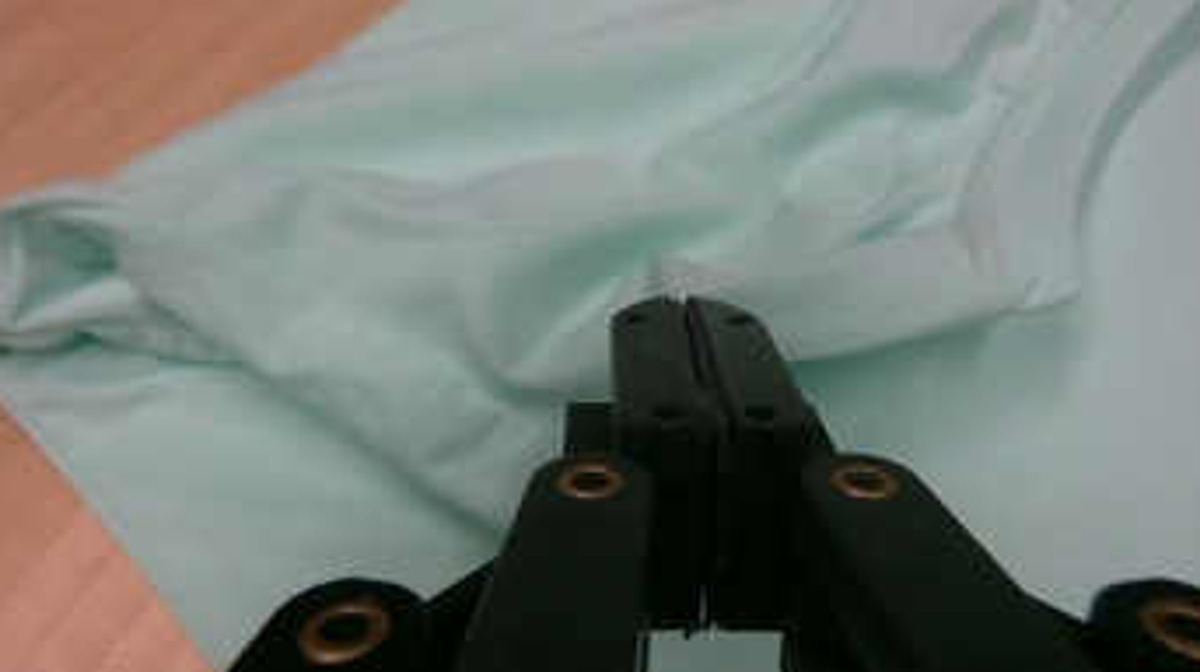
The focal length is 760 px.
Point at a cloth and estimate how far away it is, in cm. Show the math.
Location: (774, 127)
Edge pixels: (9, 402), (1126, 84)
Apparent span = sqrt((1126 - 9)^2 + (402 - 84)^2) = 1161 px
Actual span ≈ 23.7 cm
Depth = focal length * actual span / apparent span = 760 * 23.7 / 1161 = 15.5 cm
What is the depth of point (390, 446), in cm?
11.6
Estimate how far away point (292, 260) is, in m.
0.141
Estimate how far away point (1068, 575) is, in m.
0.120
